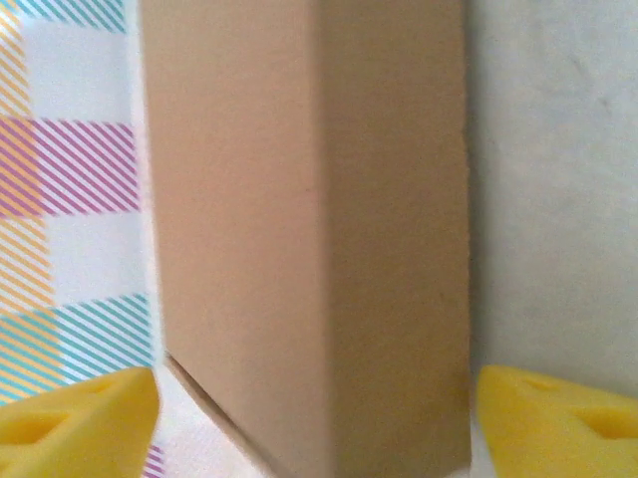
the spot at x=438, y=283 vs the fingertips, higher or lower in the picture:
higher
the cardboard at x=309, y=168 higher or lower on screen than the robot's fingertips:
higher
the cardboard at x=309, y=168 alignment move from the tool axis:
left 0 centimetres / up 5 centimetres
